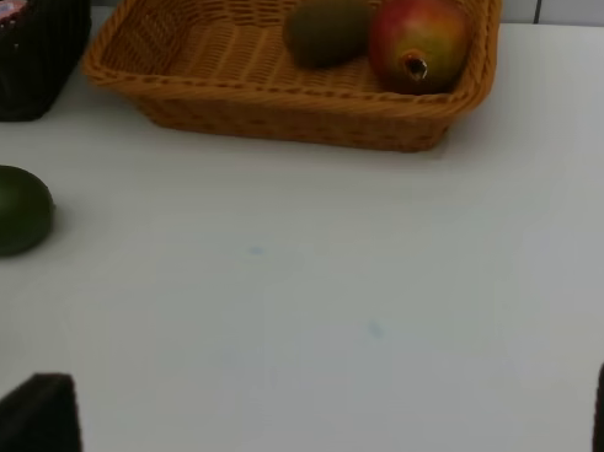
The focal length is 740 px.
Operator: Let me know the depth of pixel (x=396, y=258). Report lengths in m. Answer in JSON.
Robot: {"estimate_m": 0.486}
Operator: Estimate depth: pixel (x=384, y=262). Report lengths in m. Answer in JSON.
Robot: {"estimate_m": 0.485}
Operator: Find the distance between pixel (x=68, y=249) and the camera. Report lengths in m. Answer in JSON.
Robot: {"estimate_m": 0.519}
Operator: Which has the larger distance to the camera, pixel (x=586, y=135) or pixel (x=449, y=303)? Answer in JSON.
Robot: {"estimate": "pixel (x=586, y=135)"}
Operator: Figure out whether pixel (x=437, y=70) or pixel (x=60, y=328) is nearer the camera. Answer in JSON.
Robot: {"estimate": "pixel (x=60, y=328)"}
